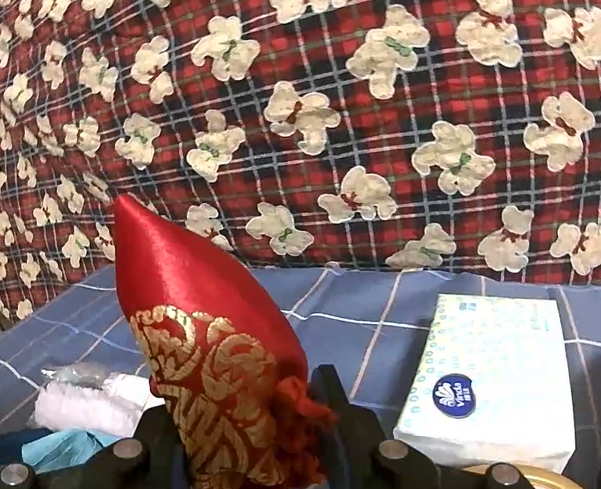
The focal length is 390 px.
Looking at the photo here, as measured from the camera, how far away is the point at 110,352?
33.5 centimetres

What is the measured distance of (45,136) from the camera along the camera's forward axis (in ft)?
1.562

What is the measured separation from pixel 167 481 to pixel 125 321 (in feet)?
1.190

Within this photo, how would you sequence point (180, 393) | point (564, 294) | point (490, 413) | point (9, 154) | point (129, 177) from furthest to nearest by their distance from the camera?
point (9, 154) → point (129, 177) → point (564, 294) → point (490, 413) → point (180, 393)

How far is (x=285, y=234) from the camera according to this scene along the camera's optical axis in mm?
426

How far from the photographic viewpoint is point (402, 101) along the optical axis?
1.040 feet

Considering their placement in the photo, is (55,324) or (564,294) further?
(55,324)

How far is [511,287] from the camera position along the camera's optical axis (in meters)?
0.349

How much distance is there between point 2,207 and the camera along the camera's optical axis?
63.2 cm

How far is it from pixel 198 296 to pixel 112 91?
1.418ft

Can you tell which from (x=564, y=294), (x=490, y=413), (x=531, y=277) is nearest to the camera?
(x=490, y=413)

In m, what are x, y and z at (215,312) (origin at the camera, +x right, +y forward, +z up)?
(-0.019, 0.083, -0.015)

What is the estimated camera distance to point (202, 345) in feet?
0.257

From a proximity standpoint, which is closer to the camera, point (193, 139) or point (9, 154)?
point (193, 139)

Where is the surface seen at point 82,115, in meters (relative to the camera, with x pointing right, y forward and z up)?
(-0.288, 0.438, 0.182)

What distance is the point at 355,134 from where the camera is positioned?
34.6 centimetres

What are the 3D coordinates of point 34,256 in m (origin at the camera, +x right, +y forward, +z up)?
(-0.546, 0.657, -0.014)

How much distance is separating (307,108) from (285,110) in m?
0.023

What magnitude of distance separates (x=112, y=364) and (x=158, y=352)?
0.292 metres

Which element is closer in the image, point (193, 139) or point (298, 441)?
point (298, 441)

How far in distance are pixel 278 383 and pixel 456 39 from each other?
1.030ft

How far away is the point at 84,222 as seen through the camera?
0.582m

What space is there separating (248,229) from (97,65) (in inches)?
11.31
